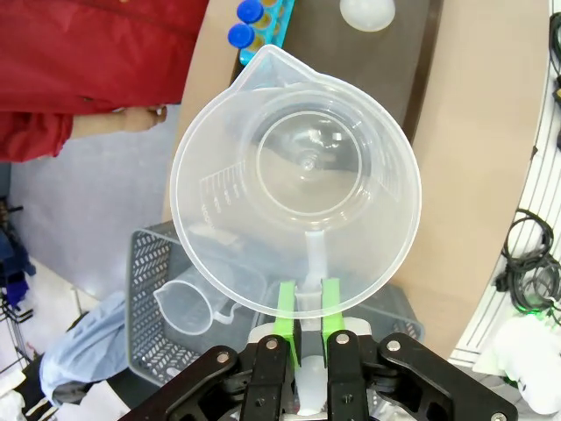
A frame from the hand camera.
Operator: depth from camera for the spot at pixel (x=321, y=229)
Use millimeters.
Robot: About 195 mm
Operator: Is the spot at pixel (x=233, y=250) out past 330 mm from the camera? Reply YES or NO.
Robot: NO
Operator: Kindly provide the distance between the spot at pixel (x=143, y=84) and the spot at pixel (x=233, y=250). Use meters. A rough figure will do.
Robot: About 0.57 m
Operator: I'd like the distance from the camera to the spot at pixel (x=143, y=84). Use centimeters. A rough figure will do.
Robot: About 57 cm
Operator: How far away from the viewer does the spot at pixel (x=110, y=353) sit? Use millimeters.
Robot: About 1227 mm
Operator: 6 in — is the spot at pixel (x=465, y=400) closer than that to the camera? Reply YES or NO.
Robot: YES
